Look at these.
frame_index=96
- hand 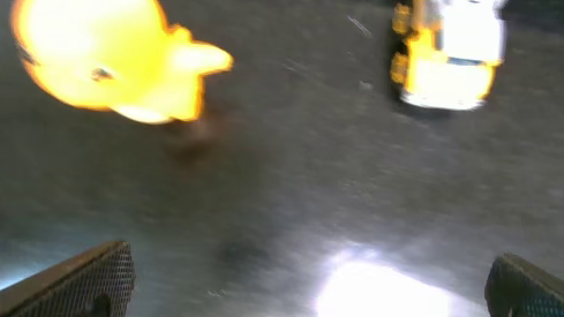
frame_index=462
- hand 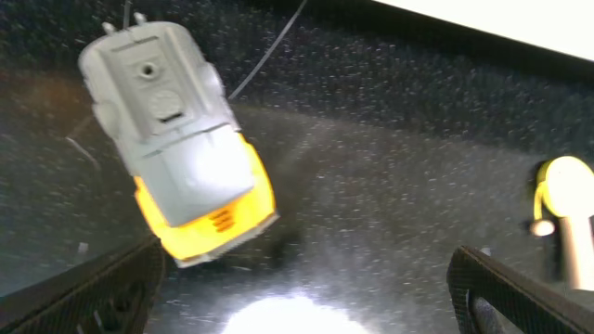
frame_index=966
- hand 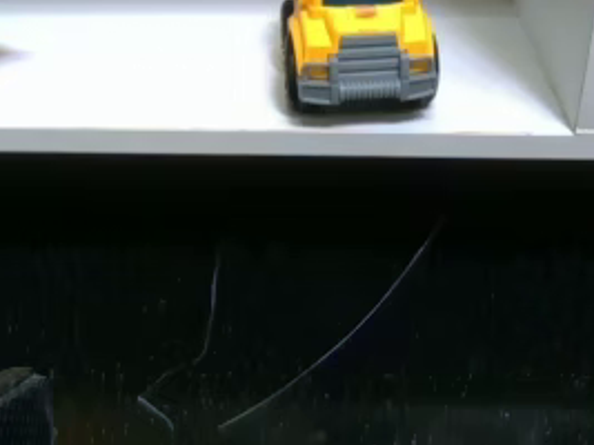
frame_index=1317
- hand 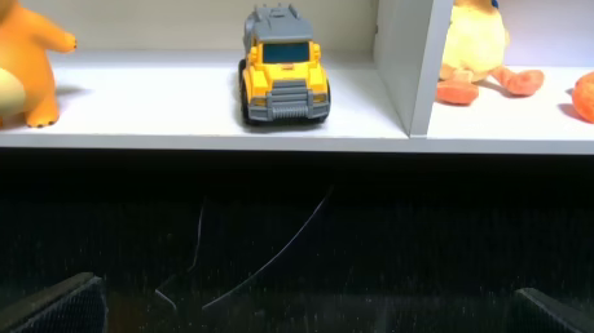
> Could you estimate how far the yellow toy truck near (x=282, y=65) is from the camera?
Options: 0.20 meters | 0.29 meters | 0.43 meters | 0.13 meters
0.29 meters
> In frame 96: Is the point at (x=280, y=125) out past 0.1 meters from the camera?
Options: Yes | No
Yes
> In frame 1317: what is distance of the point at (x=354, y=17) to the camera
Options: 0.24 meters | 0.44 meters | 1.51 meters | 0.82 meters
0.44 meters
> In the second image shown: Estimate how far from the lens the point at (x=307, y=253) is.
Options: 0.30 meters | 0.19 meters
0.19 meters
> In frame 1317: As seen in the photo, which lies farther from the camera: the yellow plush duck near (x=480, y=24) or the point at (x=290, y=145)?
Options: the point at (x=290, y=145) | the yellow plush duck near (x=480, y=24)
the yellow plush duck near (x=480, y=24)
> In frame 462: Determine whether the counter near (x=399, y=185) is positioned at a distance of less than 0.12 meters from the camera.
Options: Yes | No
No
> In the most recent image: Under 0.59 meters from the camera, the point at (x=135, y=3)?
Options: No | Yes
Yes
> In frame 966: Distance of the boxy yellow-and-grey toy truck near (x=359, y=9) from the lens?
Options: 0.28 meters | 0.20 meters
0.28 meters
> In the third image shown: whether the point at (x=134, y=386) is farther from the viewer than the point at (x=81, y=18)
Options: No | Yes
No
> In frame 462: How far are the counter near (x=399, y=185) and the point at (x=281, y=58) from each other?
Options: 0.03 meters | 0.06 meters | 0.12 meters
0.12 meters
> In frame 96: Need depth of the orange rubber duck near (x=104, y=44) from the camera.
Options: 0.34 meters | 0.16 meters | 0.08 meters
0.16 meters
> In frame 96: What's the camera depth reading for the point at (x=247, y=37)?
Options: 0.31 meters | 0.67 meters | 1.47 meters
0.31 meters
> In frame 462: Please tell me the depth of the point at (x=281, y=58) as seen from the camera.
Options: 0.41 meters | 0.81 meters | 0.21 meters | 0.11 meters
0.21 meters
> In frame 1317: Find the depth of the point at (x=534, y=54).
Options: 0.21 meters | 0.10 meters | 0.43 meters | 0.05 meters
0.43 meters
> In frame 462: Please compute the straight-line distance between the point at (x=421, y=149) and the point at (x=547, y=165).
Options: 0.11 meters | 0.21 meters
0.11 meters
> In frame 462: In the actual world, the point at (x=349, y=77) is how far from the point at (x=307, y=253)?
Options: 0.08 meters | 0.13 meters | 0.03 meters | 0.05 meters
0.13 meters
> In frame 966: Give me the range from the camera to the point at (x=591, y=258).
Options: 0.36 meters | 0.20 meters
0.36 meters
